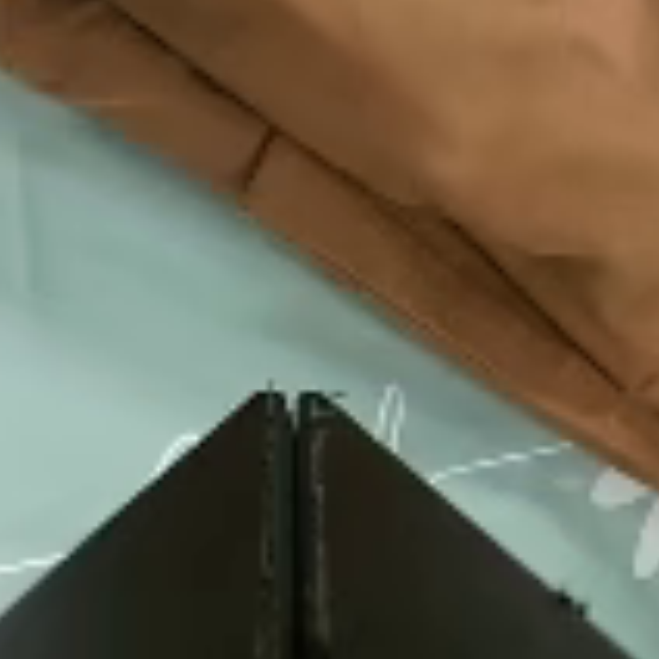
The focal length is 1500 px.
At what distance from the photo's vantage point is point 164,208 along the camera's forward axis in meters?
0.36

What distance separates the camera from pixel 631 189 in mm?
398

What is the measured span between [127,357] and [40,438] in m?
0.03

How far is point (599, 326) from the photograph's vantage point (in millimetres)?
414

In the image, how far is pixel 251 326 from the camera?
371 millimetres

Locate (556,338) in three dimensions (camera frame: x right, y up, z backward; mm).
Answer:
(64, -3, -421)

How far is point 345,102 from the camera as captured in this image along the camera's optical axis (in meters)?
0.36

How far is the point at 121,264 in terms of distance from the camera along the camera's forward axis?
0.35 meters

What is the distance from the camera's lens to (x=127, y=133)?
351 millimetres

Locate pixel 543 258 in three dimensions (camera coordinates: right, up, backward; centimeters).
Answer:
(5.6, 1.9, -39.4)

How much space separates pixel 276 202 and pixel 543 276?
0.255 ft

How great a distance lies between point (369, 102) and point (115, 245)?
0.07m

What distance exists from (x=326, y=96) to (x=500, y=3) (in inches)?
2.21

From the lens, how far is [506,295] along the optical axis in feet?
1.35

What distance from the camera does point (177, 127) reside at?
0.36m

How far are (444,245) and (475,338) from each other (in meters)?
0.03

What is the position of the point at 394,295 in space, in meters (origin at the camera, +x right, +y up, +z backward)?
(0.017, 0.009, -0.394)

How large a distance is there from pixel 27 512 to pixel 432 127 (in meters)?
0.13
